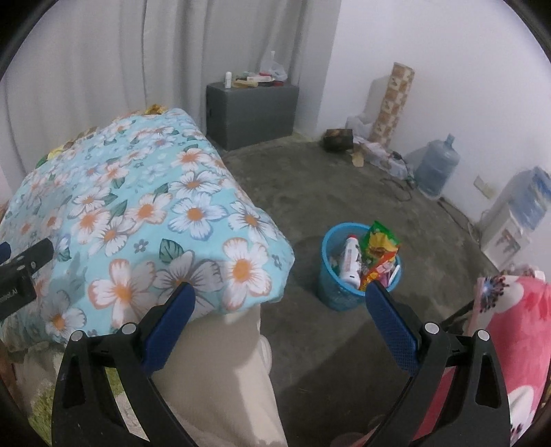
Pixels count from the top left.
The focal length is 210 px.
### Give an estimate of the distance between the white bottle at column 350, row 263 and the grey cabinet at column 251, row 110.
Approx. 1.08 m.

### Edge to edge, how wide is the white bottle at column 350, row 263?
Approx. 0.06 m.

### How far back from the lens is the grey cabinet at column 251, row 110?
Approx. 1.15 m.

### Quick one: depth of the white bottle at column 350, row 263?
Approx. 0.54 m.

